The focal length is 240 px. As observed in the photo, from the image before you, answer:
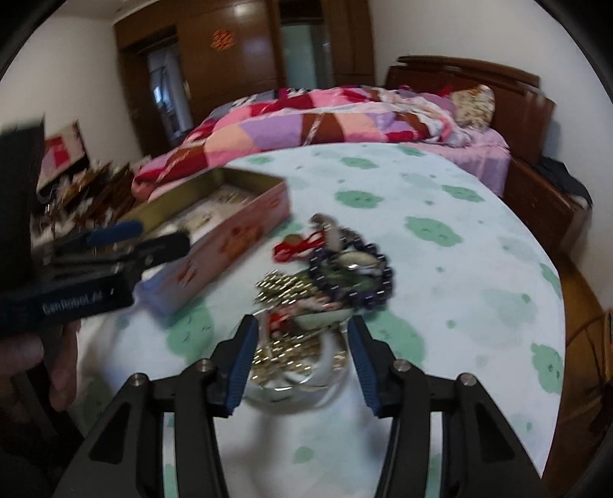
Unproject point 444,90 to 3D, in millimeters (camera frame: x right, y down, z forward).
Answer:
(1097, -1288, 1147)

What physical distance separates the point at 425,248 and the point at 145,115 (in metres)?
4.008

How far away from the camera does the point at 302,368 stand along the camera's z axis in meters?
0.151

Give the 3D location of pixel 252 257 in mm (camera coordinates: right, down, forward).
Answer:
(-48, -4, 240)

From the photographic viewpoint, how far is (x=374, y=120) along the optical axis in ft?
2.948

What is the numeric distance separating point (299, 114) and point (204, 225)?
0.825 metres

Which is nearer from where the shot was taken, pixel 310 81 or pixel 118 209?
pixel 118 209

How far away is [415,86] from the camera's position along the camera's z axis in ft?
5.162

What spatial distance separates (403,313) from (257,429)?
13.8 cm

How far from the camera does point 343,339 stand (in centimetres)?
15.1

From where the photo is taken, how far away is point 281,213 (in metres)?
0.272

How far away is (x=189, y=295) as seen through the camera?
20.0 centimetres

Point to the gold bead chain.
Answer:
(291,353)

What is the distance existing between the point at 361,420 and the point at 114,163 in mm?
3123

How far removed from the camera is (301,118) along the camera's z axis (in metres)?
0.845

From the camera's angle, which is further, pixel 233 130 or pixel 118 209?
pixel 118 209

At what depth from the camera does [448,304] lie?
16.8cm

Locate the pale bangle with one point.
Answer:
(325,356)

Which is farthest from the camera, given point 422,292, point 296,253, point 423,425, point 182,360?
point 296,253
